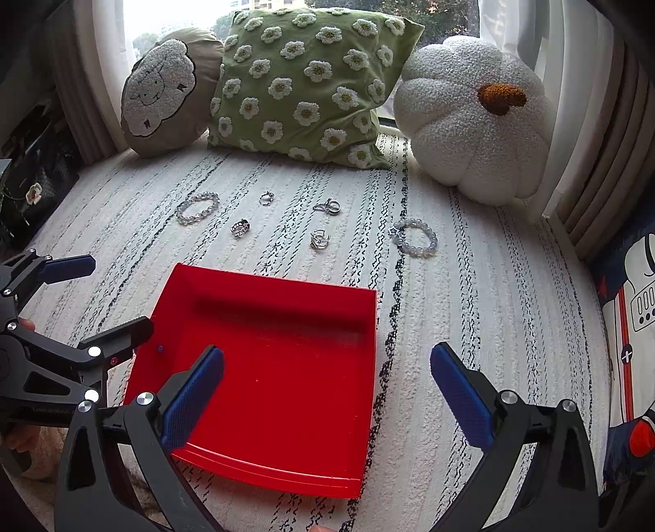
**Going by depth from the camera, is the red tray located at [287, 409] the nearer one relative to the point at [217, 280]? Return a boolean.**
True

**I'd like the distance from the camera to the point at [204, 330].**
Estimated at 24.5 cm.

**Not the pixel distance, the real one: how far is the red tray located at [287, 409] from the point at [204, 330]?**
My estimate is 12.2 cm.

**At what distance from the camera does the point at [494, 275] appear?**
About 30.2 cm.

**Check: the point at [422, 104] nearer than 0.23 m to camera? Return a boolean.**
False

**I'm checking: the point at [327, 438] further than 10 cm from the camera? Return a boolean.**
True

